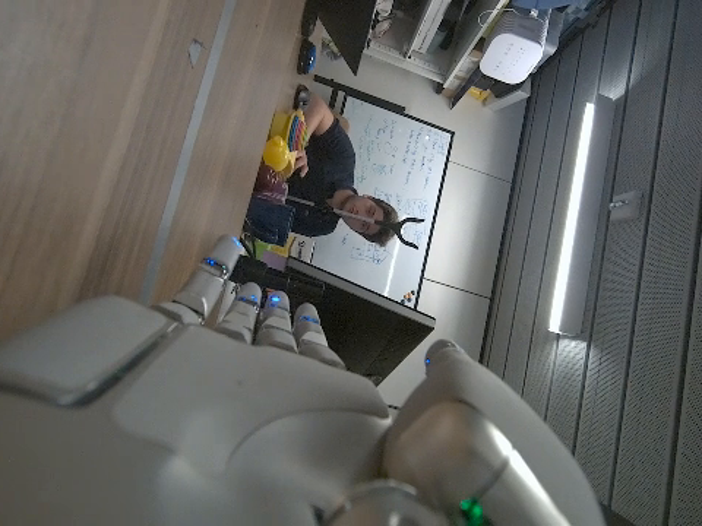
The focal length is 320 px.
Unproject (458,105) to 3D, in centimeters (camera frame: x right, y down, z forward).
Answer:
(85.6, -115.7, 262.6)

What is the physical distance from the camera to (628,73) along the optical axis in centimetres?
182.2

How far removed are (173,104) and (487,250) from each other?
8.467 feet

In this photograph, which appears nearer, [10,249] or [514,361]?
[10,249]

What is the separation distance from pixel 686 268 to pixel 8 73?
1.87 meters

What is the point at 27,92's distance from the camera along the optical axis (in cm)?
12.3

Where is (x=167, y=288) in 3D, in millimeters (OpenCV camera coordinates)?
(-168, 22, 295)

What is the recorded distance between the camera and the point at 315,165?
4.792 ft

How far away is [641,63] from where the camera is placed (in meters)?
1.76

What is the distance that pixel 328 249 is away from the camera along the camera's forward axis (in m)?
2.08

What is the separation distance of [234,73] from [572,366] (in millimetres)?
1955

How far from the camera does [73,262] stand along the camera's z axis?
169 mm

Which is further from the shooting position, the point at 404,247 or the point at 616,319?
the point at 404,247

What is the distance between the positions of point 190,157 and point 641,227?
193.7 centimetres

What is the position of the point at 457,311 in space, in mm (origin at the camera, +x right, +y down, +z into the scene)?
(793, 342, 2429)

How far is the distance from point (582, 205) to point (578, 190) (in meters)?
0.08

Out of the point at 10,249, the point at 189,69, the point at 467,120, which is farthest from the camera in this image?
the point at 467,120

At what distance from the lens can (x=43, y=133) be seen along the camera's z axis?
13.4cm

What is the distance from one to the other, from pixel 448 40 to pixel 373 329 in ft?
7.90

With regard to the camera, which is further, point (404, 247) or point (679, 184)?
point (404, 247)

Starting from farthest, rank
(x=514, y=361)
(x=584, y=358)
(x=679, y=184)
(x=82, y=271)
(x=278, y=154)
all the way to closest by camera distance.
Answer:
(x=514, y=361), (x=584, y=358), (x=679, y=184), (x=278, y=154), (x=82, y=271)

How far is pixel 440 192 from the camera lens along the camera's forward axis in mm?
2250

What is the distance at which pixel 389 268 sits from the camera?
83.77 inches
